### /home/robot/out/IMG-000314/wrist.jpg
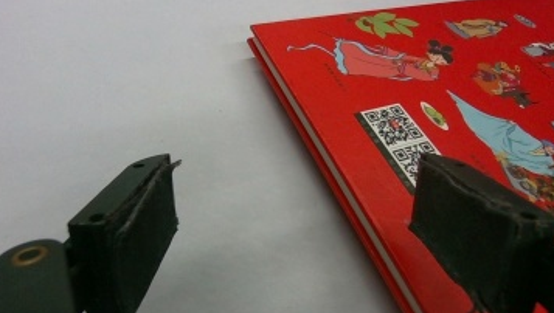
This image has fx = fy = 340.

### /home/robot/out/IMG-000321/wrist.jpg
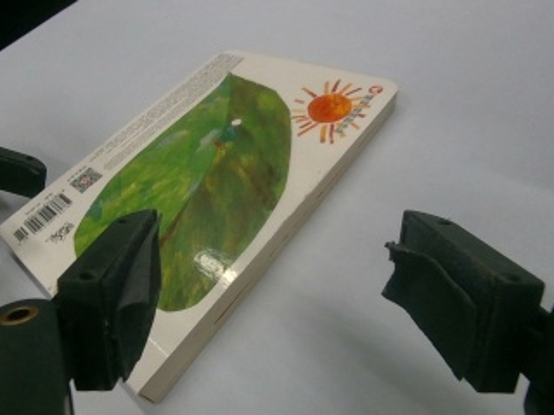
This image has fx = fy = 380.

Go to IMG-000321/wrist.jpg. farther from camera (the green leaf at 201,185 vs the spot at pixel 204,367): The green leaf at 201,185.
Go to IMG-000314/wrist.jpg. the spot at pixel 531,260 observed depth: 6.5 centimetres.
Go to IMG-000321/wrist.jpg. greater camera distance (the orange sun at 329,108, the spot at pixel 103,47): The spot at pixel 103,47.
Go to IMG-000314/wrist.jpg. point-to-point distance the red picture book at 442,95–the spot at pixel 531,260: 12.5 centimetres.
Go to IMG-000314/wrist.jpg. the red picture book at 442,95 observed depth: 17.3 centimetres.
